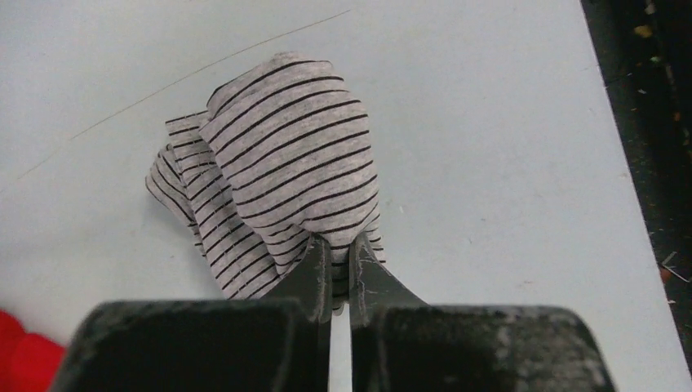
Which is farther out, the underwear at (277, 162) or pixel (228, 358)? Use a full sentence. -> Of the underwear at (277, 162) and pixel (228, 358), the one farther from the camera is the underwear at (277, 162).
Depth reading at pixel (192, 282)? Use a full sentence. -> Pixel (192, 282) has a depth from the camera of 7.9 inches.
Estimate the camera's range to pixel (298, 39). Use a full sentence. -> From where the picture was taken, pixel (298, 39) is about 7.0 inches away.
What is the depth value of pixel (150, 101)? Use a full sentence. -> Pixel (150, 101) sits 8.0 inches from the camera.
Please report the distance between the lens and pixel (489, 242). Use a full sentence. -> Seen from the camera, pixel (489, 242) lies at a depth of 6.3 inches.
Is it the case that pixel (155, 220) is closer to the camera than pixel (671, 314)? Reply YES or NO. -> NO
